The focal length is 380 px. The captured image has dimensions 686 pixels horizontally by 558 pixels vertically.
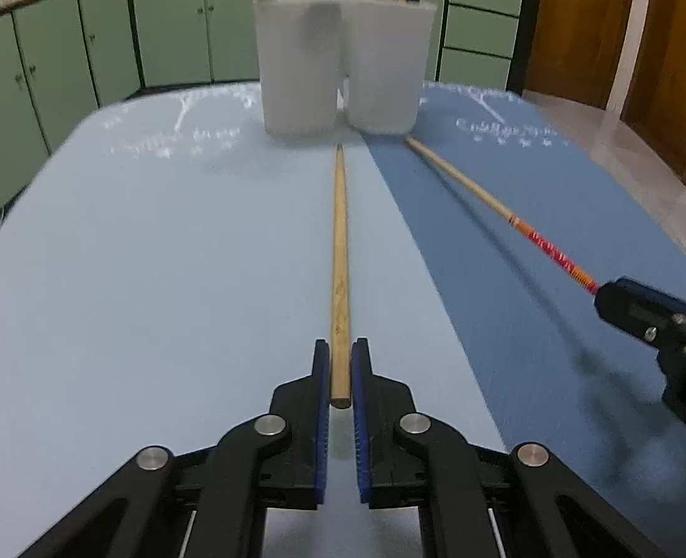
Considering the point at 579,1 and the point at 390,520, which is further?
the point at 579,1

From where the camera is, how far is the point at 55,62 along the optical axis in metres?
1.068

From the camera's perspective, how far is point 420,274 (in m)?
0.207

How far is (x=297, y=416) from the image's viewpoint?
0.089m

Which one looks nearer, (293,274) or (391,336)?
(391,336)

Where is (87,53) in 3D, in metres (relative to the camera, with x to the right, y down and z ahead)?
(-1.214, -1.038, 1.258)

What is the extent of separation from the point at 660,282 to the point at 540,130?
0.760 ft

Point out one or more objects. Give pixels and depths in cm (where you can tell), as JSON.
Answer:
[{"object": "plain wooden chopstick", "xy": [339, 257]}, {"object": "pale blue mat", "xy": [123, 293], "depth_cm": 18.7}]

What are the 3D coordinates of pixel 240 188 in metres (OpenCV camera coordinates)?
(-0.073, -0.064, 0.258)

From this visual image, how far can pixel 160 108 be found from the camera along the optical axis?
36.7 cm

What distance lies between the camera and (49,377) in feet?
0.477

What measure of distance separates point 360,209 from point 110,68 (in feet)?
6.597

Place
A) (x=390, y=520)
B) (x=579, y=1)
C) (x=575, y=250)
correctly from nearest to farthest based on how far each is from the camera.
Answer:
(x=390, y=520) → (x=575, y=250) → (x=579, y=1)

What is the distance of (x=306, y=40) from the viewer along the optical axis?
0.255 m

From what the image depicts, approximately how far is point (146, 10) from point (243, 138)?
2.009 metres

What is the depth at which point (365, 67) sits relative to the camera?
0.933 ft

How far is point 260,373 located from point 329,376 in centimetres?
6.0

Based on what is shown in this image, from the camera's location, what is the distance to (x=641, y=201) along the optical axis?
1.250 meters
